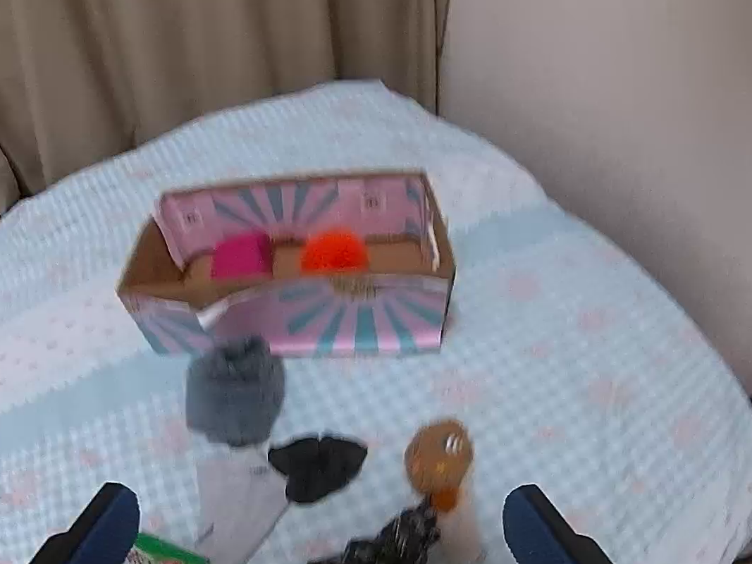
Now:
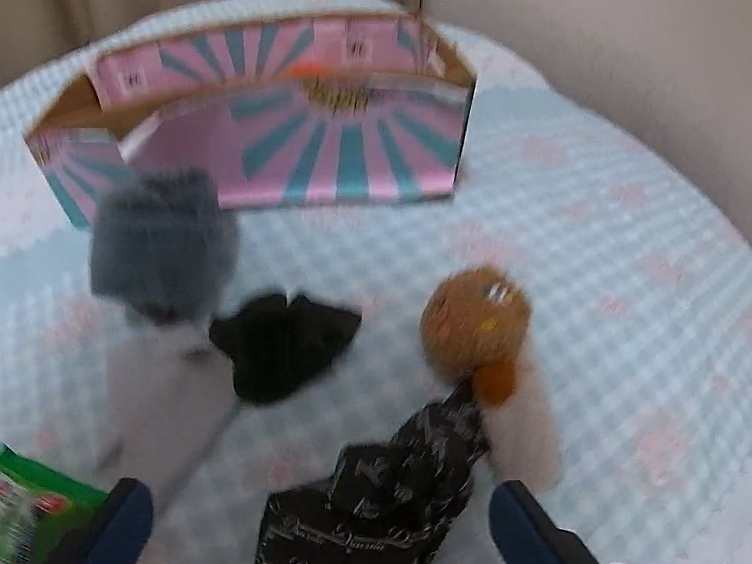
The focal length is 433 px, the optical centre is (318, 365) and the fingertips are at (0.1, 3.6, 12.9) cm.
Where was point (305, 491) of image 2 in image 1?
[328, 561]
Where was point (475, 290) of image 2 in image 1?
[437, 442]
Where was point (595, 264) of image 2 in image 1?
[542, 397]
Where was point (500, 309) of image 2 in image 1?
[451, 456]
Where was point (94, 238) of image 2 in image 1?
[188, 391]
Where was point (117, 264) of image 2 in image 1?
[209, 415]
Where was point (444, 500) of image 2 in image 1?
out of view
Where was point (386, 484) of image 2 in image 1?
[371, 561]
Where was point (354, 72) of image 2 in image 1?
[366, 269]
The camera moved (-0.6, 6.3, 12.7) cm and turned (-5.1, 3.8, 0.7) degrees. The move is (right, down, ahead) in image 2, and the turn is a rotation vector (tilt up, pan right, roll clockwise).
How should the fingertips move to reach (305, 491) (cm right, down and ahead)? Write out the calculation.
Match in image 1: (328, 561)
Lens distortion: too large to triangulate
Depth ≈ 15.7 cm
Right of the camera = (x - centre x) × depth / focal length = (305 - 318) × 15.7 / 433 = -0.5 cm
Down from the camera = (y - centre y) × depth / focal length = (491 - 365) × 15.7 / 433 = 4.6 cm
Offset = (right, down, depth) - fingertips = (-0.5, 4.6, 15.7) - (0.1, 3.6, 12.9) = (-0.6, 1.0, 2.8) cm
Between the fingers? no
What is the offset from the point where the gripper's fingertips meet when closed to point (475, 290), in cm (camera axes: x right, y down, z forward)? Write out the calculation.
Match in image 1: (437, 442)
Lens distortion: too large to triangulate
Depth ≈ 19.0 cm
Right of the camera ≈ 7.3 cm
Down from the camera ≈ -3.5 cm
Offset = (right, down, depth) - fingertips = (7.3, -3.5, 19.0) - (0.1, 3.6, 12.9) = (7.2, -7.1, 6.1) cm
Between the fingers? no
